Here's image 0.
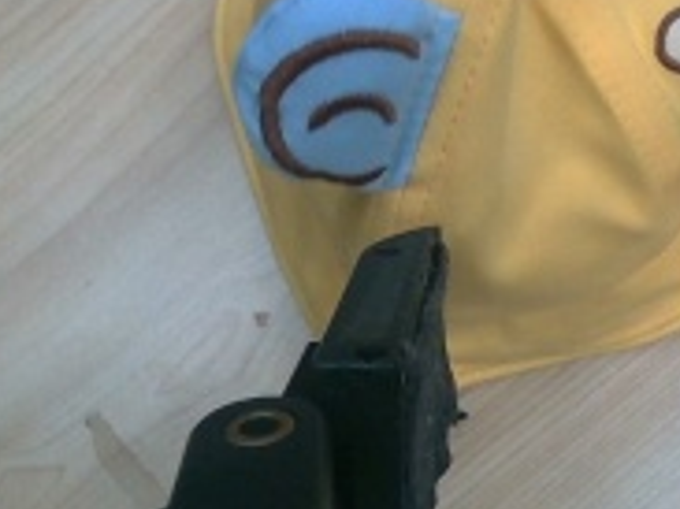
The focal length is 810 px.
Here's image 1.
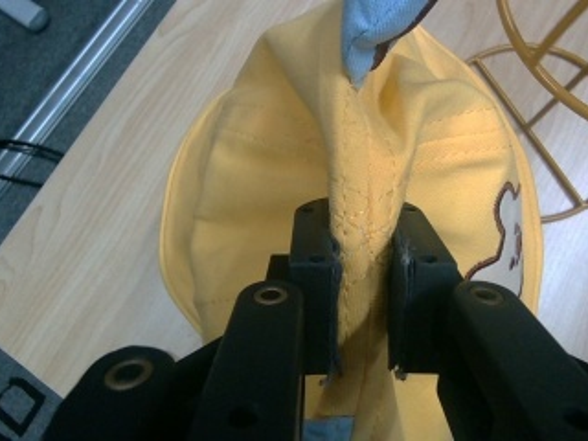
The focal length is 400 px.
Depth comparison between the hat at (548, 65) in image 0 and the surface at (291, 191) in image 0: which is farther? The surface at (291, 191) in image 0.
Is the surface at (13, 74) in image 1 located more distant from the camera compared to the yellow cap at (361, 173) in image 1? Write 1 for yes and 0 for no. 1
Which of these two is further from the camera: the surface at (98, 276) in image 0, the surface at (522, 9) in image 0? The surface at (98, 276) in image 0.
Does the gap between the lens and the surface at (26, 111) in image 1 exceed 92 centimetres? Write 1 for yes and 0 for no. 1
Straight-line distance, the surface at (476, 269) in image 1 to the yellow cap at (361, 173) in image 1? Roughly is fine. 5 centimetres.
